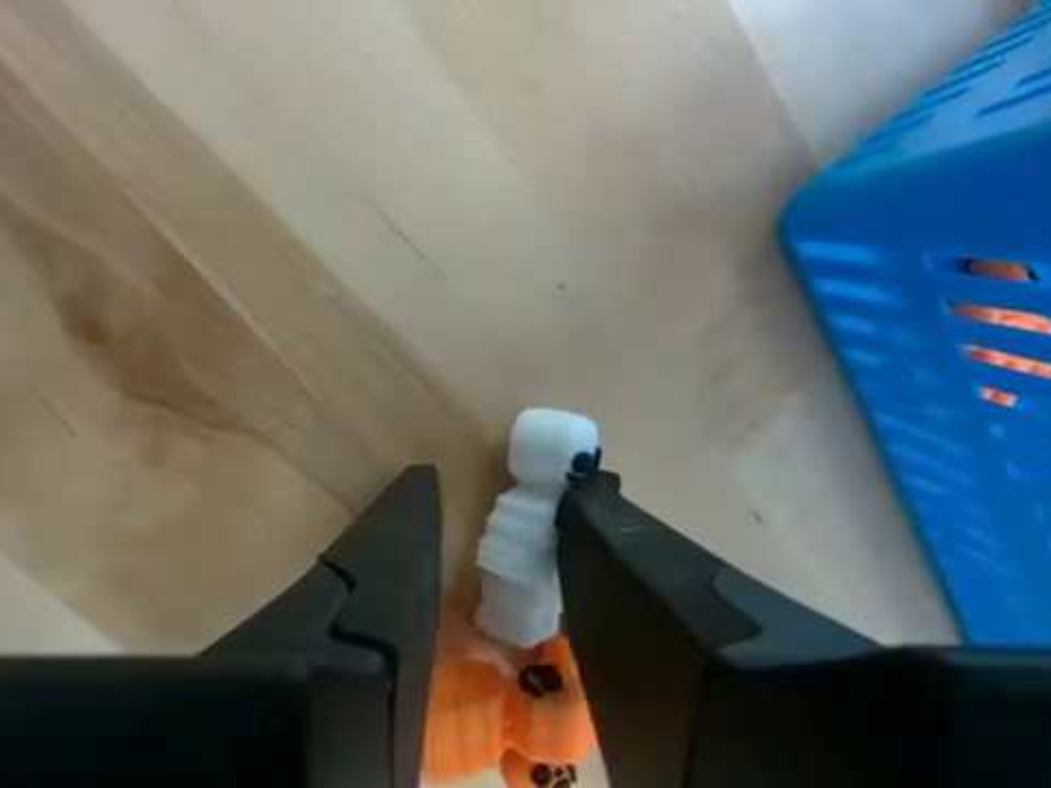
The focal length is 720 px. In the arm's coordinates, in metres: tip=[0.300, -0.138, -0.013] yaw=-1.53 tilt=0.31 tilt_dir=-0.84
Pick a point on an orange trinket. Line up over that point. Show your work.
Orange trinket: pixel (495, 705)
Where the gripper would land: (510, 510)
Offset right in the image ≈ -0.006 m
Offset up in the image ≈ -0.025 m
Image right, in the arm's axes = (cos(yaw), sin(yaw)) = (cos(-1.53), sin(-1.53)) = (0.041, -0.999)
Image up, in the arm's axes = (-sin(yaw), cos(yaw)) = (0.999, 0.041)
Move = offset right · image right + offset up · image up = -0.006 · (0.041, -0.999) + (-0.025) · (0.999, 0.041) = (-0.025, 0.005) m
Target = tip + move = (0.300, -0.138) + (-0.025, 0.005) = (0.275, -0.133) m
Distance to move = √((-0.025)² + 0.005²) = 0.025 m
Lined up before moving (within 0.02 m)? 0.025 ≥ 0.02, so no
